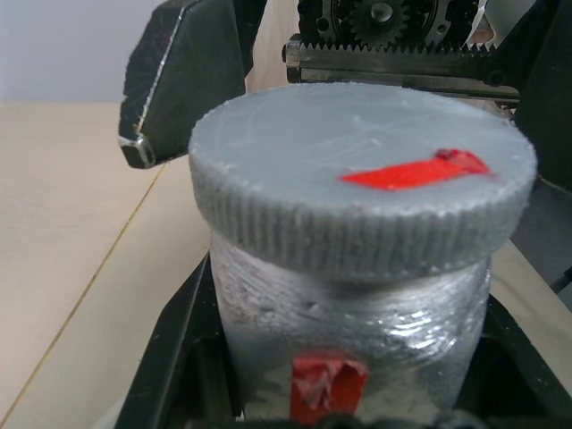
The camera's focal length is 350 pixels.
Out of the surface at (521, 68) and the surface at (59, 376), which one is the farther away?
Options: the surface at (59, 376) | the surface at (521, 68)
the surface at (59, 376)

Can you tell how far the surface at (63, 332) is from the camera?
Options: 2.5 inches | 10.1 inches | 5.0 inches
10.1 inches

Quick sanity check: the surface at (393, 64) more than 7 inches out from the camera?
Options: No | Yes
No

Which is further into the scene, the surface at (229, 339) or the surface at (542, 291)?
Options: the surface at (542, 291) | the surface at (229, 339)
the surface at (542, 291)

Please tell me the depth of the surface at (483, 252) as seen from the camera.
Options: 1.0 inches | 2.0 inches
2.0 inches

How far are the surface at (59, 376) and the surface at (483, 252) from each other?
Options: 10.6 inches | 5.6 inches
10.6 inches

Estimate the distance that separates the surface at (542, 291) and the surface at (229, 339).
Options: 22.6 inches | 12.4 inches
12.4 inches

